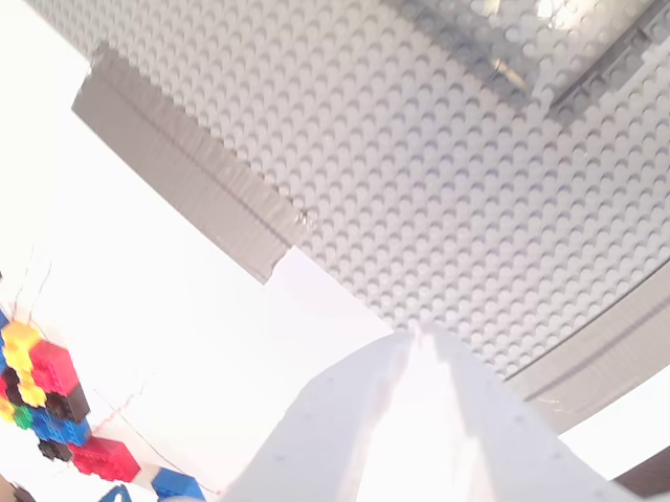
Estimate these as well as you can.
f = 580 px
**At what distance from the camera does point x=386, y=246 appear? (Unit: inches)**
Around 9.4 inches.

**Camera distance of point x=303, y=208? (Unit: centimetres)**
Around 24.4 centimetres.

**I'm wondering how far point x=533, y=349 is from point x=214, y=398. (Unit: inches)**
Around 7.4 inches.

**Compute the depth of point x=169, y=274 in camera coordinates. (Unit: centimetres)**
Around 28.6 centimetres.

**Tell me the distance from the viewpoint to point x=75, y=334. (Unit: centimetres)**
Around 34.0 centimetres.

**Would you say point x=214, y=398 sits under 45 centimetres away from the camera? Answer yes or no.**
Yes.

